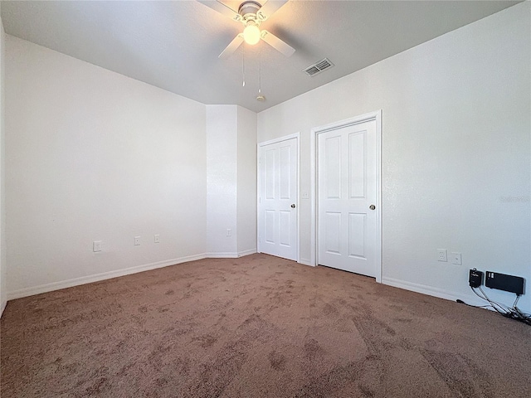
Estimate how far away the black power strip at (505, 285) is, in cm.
185.2
